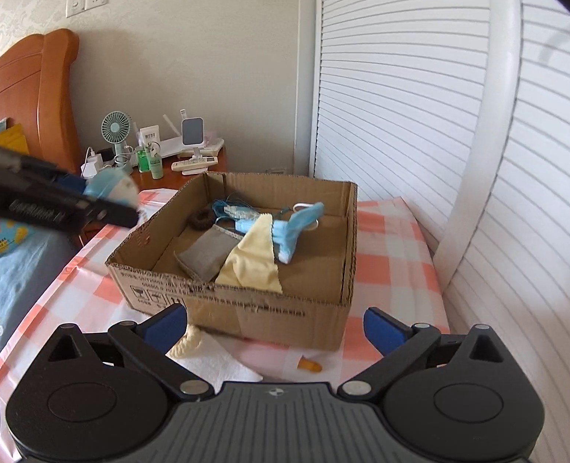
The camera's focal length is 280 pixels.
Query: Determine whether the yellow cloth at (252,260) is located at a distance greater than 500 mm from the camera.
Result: no
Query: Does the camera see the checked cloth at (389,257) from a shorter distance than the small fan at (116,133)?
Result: yes
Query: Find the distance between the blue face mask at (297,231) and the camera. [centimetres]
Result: Close to 31.2 cm.
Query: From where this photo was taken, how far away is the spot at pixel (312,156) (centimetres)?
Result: The depth is 102.1 cm.
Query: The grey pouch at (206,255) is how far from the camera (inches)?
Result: Estimated at 12.5 in.
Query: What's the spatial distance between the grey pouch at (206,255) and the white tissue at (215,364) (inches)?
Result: I'd say 5.2 in.
